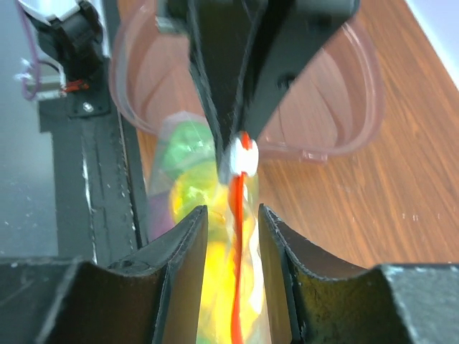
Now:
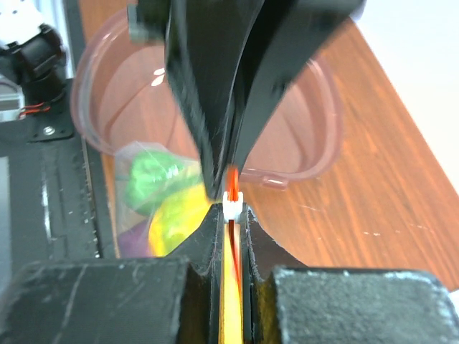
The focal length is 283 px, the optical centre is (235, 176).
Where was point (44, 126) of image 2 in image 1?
[83, 103]
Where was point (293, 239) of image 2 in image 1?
[326, 219]
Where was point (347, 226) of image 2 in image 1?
[383, 208]
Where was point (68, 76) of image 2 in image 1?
[105, 53]
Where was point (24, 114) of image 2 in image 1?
[65, 92]
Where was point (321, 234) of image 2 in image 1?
[355, 215]
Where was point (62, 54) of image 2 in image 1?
[99, 30]
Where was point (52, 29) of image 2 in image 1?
[90, 6]
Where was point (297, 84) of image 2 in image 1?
[333, 58]
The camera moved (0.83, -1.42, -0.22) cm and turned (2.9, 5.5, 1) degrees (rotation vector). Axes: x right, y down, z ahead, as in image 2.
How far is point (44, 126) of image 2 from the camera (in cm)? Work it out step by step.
In image 1: (83, 103)
Lens distortion: small
With the camera's turn undone = (83, 103) rotated by (-2.9, -5.5, -1) degrees = (47, 117)
Disparity in y = 117 − 126 = -9 px, too small to triangulate
Estimated depth ≈ 47.5 cm
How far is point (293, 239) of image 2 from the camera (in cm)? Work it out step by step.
In image 1: (326, 219)
Lens distortion: small
With the camera's turn undone = (326, 219) rotated by (-2.9, -5.5, -1) degrees = (298, 231)
Disparity in y = 231 − 239 = -8 px, too small to triangulate
Estimated depth ≈ 49.3 cm
